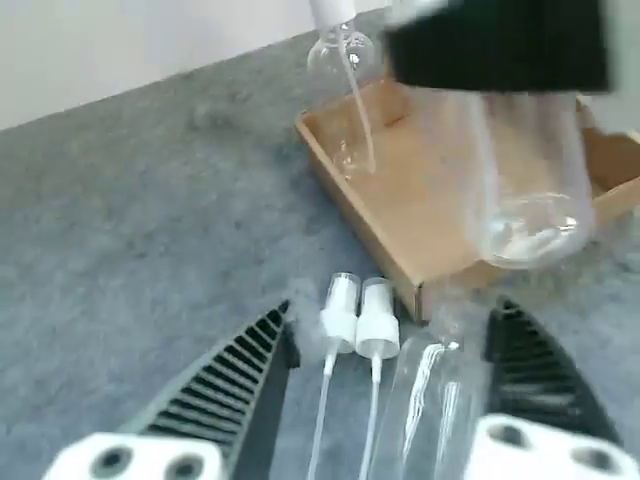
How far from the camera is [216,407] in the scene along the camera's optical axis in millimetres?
89

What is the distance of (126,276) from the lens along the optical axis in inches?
12.06

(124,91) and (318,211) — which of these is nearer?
(318,211)

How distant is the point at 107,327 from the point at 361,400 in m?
0.166

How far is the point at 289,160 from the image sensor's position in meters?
0.343

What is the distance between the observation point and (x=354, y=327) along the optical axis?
0.791ft

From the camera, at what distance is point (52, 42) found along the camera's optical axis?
1.282 ft

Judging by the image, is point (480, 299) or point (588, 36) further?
point (480, 299)

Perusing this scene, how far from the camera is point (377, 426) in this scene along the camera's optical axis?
0.227 metres

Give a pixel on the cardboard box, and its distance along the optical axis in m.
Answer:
[400,200], 0.302 m

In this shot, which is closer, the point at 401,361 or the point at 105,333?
the point at 401,361

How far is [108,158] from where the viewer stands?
1.245 feet

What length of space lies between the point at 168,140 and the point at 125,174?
4.5cm

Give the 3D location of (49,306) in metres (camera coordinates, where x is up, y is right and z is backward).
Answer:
(-0.045, -0.180, -0.303)

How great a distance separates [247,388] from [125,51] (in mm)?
406

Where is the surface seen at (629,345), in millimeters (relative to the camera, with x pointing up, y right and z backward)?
(-54, 156, -228)

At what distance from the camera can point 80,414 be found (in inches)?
10.14

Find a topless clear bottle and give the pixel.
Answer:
(425, 401)

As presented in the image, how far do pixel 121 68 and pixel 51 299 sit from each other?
0.750ft
